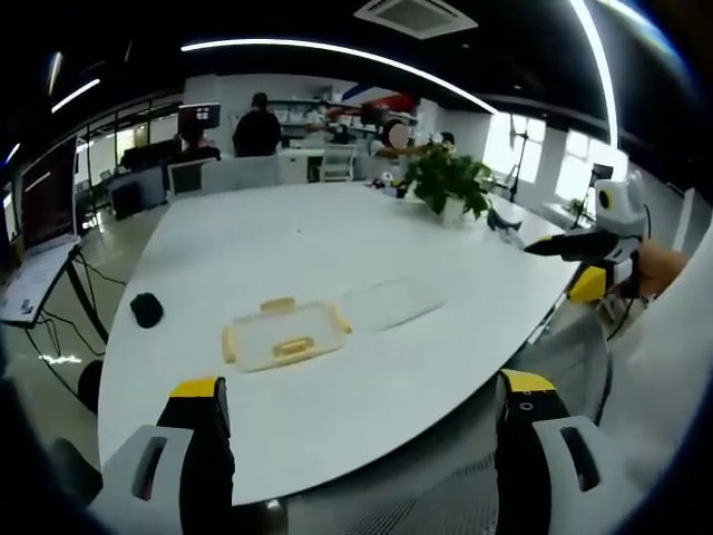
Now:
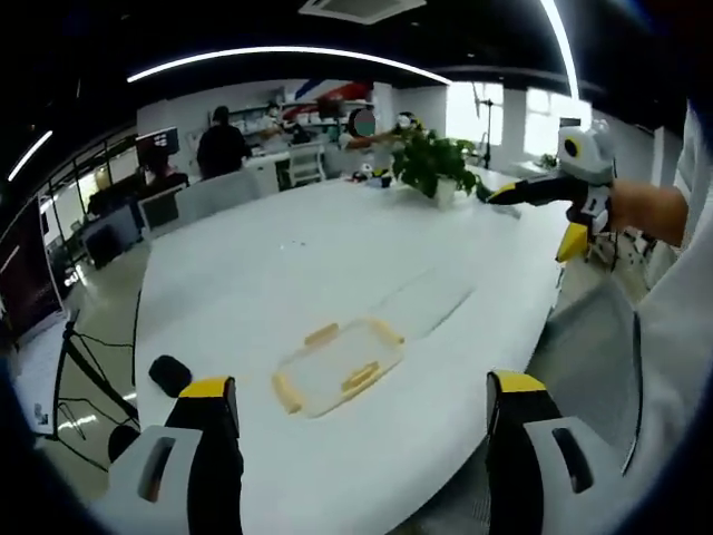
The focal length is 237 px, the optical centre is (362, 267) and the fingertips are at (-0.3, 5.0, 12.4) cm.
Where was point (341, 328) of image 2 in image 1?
[299, 305]
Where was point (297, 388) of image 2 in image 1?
[238, 344]
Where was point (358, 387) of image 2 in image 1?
[291, 356]
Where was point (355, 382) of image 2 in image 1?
[287, 351]
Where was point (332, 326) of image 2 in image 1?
[288, 299]
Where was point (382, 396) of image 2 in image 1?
[316, 371]
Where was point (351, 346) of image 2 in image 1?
[303, 322]
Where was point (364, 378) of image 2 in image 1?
[297, 350]
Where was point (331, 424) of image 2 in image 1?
[260, 381]
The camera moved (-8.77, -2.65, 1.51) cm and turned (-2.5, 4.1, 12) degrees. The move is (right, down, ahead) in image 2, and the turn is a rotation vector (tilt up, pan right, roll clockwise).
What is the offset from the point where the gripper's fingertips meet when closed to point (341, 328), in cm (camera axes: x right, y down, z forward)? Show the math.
Match in image 1: (299, 305)
Lens distortion: small
Without the rotation = (299, 305) rotated by (2.5, -4.1, -12) degrees = (290, 309)
Shift in x = 290 − 341 = -51 px
Pixels from centre = 290 − 362 = -72 px
Depth = (focal length × move right − pixels from centre × move ahead) ÷ shift = (237 × (-8.77) − (-72) × 1.51) ÷ (-51) = (-2078.49 − (-108.72)) ÷ (-51) = -1969.77 ÷ (-51) = 38.6 cm
Right of the camera ≈ -3.5 cm
Down from the camera ≈ 10.1 cm
From the fingertips = (right, down, depth) − fingertips = (-3.5, 10.1, 38.6) − (-0.3, 5.0, 12.4) = (-3.2, 5.1, 26.2) cm
Would the fingertips close on that exact spot? no
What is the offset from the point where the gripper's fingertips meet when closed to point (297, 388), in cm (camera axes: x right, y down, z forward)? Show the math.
Match in image 1: (238, 344)
Lens distortion: too large to triangulate
Depth by eye ≈ 29.0 cm
Right of the camera ≈ -9.1 cm
Down from the camera ≈ 16.8 cm
From the fingertips = (right, down, depth) − fingertips = (-9.1, 16.8, 29.0) − (-0.3, 5.0, 12.4) = (-8.8, 11.8, 16.6) cm
Would the fingertips close on that exact spot? no
